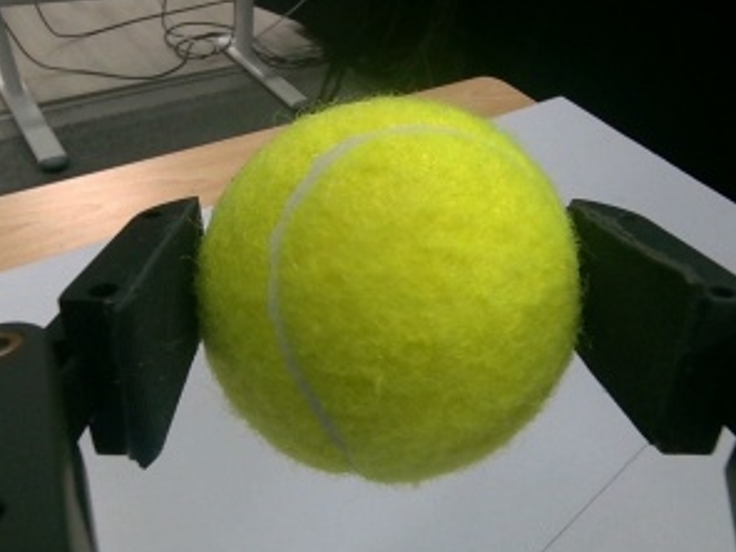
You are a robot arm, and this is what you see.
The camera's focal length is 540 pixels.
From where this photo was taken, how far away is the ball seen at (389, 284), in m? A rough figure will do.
Looks like 0.08 m.

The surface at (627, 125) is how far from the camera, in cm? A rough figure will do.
123 cm or so.

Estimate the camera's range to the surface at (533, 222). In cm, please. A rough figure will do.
Close to 9 cm.

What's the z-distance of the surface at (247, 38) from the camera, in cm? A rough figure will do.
Maybe 196 cm.

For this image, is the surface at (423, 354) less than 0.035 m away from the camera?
no

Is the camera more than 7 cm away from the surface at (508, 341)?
yes

